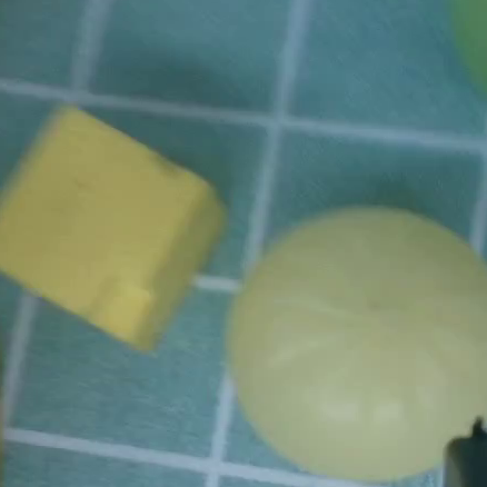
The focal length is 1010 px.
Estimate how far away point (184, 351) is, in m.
0.219
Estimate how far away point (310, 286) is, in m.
0.185
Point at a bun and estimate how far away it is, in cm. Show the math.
Pixel: (369, 341)
Edges: (262, 437), (473, 248)
Size in the image = √((473 - 262)² + (437 - 248)²) = 283 px
True size ≈ 5.3 cm
Depth = focal length · true size / size in the image = 1010 · 5.3 / 283 = 18.9 cm
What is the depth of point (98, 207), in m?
0.190
